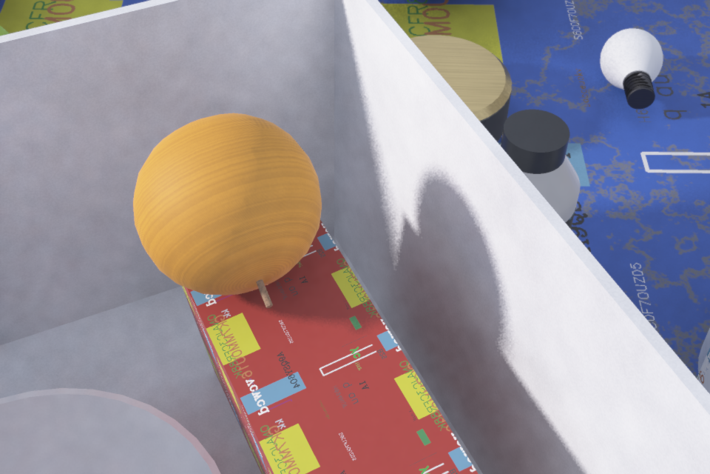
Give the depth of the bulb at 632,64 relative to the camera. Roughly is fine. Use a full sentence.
The bulb at 632,64 sits 62 centimetres from the camera.
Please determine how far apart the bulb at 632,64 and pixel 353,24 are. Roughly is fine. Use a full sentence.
Going straight from the bulb at 632,64 to pixel 353,24 covers 25 centimetres.
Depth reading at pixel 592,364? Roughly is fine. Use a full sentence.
Seen from the camera, pixel 592,364 lies at a depth of 34 centimetres.
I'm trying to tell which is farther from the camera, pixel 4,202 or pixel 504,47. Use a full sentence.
As for pixel 4,202 and pixel 504,47, the farther away is pixel 504,47.
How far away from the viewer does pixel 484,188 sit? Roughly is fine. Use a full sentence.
The estimated depth of pixel 484,188 from the camera is 37 centimetres.
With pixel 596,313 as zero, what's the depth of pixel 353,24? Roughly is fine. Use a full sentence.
The distance from the camera to pixel 353,24 exceeds that to pixel 596,313 by 11 centimetres.
